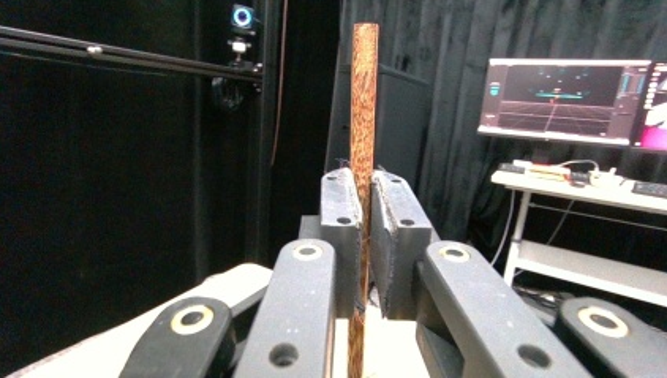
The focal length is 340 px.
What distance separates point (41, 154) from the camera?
0.942 m

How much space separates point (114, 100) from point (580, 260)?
1992 mm

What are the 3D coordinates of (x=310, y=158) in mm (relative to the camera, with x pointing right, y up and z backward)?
(-98, 128, -1470)

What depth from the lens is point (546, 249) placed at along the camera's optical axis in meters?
1.659

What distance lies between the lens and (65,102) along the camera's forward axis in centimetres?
95.8

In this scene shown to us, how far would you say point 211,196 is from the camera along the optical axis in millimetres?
1443

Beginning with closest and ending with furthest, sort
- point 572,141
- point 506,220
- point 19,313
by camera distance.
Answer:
point 19,313 → point 572,141 → point 506,220

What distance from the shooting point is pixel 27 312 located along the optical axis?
99.3 cm

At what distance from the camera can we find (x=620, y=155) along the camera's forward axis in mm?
1563

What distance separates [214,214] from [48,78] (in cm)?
73.6

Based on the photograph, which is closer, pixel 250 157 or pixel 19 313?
pixel 19 313

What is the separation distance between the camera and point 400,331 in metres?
0.541

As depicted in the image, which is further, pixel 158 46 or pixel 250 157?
pixel 250 157

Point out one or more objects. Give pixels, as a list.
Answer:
- brown wooden chopstick (362, 102)

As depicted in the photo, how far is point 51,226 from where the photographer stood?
3.272 ft

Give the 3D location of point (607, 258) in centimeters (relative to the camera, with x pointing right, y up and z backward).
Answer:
(132.5, -33.6, -165.1)

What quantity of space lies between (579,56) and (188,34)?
1734 mm

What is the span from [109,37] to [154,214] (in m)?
0.596
